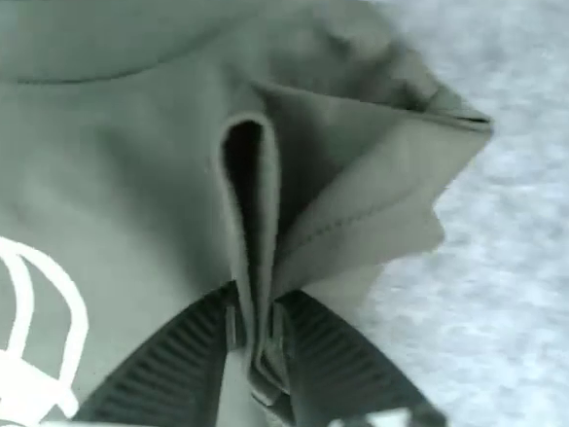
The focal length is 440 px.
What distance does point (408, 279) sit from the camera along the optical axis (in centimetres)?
15.9

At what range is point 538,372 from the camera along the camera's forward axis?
0.172m

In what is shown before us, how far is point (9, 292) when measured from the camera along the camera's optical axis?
15.2 centimetres

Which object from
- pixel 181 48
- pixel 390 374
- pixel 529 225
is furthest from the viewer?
pixel 529 225

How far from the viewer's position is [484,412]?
17.8 cm

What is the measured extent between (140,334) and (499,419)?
0.483 feet

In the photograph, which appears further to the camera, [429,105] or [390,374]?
[429,105]

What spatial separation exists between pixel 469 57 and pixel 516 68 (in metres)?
0.015

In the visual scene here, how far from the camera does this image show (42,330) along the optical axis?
0.159 m

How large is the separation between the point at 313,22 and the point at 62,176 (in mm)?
90

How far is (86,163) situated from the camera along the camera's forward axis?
137 millimetres

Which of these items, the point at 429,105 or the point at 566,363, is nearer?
the point at 429,105

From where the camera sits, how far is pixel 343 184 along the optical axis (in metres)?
0.139

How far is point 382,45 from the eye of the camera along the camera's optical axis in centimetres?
12.8

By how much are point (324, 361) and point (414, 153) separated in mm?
71

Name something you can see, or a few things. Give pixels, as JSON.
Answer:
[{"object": "olive shirt", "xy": [264, 267]}]

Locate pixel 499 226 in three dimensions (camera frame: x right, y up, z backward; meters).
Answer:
(0.074, -0.004, -0.153)

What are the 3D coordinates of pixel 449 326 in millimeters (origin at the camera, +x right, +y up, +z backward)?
(62, -42, -166)
